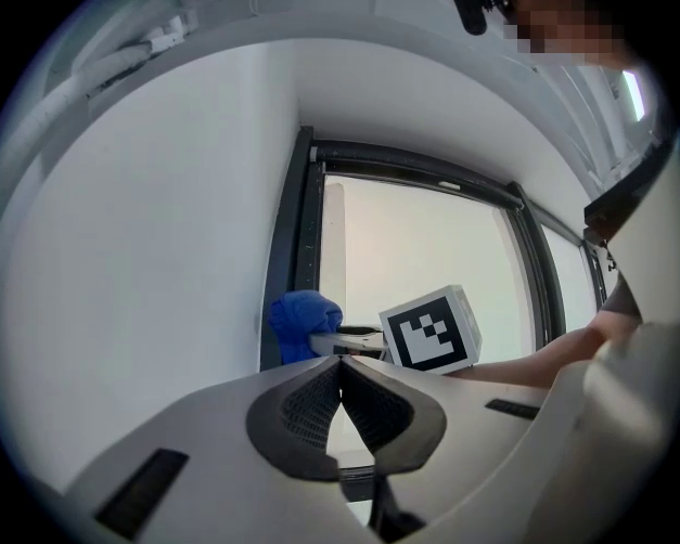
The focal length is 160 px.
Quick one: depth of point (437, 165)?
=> 16.2in
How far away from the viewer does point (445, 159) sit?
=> 18.9in
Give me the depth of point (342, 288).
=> 14.7in
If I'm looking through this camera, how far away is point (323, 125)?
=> 15.7in
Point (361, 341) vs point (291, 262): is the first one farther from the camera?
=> no
